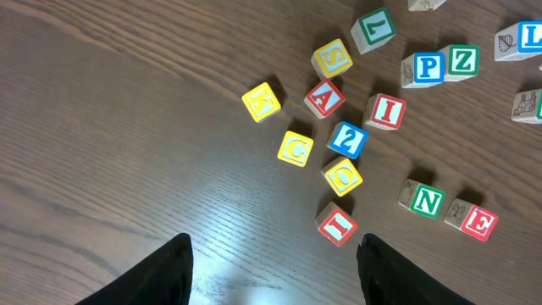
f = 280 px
What's the sideways correction so the jaws line up with the yellow block seen at column 260, row 101? Left 0.012 meters.
if the hand moves 0.3 meters straight ahead, does it still fall short of the blue-lettered cube seen at column 349, row 136
Return a boolean. False
Does the blue-lettered cube seen at column 349, row 136 lie on the left-hand or right-hand side of the gripper? Right.
